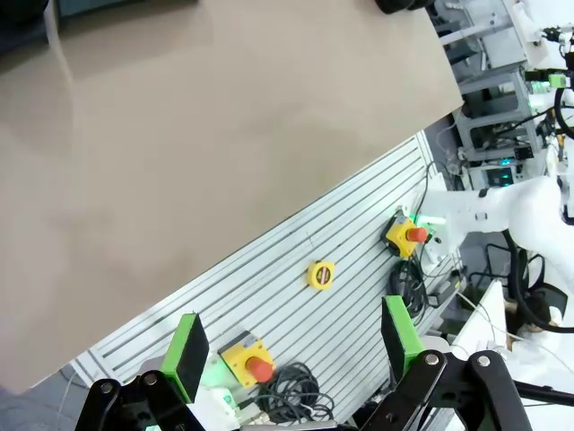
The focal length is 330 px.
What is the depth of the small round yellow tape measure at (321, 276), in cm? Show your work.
Physical size: about 6.0 cm
Edges: (321, 261), (321, 289)
Apparent size = 289 - 261 = 28 px
Distance = focal length * physical size / apparent size = 330 * 6.0 / 28 = 70.7 cm
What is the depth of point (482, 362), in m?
0.09
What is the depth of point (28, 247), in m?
0.30
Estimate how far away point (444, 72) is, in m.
0.78
